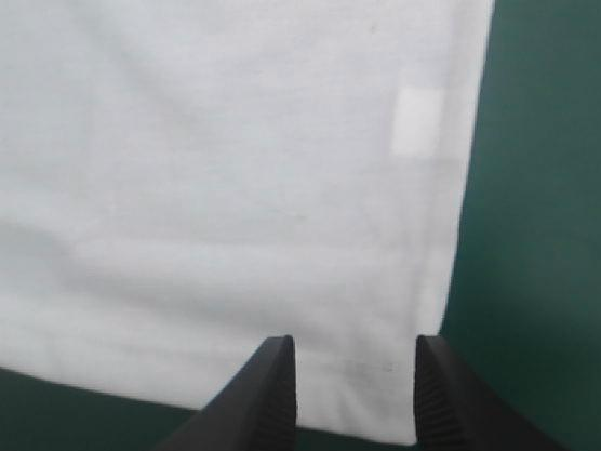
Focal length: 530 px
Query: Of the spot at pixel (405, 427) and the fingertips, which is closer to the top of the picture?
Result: The fingertips.
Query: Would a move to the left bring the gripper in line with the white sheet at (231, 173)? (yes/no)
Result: Yes.
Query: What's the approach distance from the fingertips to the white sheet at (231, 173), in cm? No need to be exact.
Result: About 6cm.
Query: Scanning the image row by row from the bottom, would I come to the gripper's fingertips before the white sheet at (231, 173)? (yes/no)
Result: Yes.
